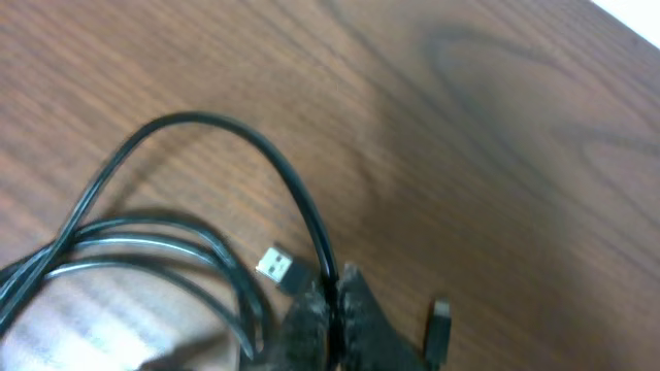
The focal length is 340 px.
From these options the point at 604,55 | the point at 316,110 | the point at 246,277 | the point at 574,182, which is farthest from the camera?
the point at 604,55

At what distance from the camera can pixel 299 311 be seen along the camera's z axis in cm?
7.7

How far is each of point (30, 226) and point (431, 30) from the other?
22.5 cm

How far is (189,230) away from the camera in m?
0.152

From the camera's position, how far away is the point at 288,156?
0.549 feet

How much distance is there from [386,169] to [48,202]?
156 mm

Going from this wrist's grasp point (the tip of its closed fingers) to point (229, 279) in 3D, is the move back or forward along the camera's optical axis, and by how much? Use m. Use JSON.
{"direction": "forward", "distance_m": 0.056}

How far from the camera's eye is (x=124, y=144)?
0.505 ft

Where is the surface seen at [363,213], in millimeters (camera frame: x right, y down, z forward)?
(18, 15, 169)

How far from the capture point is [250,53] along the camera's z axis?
17.4 cm

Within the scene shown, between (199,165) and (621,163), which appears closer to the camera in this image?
(199,165)

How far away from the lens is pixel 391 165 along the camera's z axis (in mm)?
177

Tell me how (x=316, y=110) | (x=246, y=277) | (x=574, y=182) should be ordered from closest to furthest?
(x=246, y=277), (x=316, y=110), (x=574, y=182)

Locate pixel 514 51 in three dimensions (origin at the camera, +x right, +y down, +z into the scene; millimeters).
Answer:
(116, -82, 205)

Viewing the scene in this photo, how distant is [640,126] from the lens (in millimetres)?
213

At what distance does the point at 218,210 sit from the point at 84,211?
57 mm

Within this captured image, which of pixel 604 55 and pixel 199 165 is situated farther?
pixel 604 55

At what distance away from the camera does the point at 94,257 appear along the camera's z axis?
0.143m

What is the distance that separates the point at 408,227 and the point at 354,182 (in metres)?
0.036

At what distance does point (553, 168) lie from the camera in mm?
195

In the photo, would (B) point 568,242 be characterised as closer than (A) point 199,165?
No

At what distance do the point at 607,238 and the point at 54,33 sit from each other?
0.314 meters

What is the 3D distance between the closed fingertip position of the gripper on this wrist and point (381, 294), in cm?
7.6

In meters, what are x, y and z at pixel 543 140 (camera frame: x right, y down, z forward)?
(0.129, -0.026, 0.197)

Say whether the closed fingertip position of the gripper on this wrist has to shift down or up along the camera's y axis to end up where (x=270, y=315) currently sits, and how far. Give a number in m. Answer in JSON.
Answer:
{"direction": "down", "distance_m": 0.025}

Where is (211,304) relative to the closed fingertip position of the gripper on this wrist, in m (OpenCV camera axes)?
(-0.051, 0.019, 0.053)

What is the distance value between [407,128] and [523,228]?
8.5 centimetres
